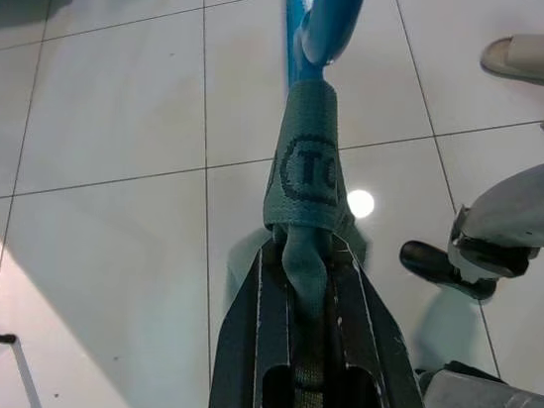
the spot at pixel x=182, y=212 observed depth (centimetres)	97
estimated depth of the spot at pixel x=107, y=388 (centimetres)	87
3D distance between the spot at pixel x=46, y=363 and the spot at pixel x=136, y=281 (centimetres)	27
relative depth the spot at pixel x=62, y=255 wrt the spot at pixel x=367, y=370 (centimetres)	91
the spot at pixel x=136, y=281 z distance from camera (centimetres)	93
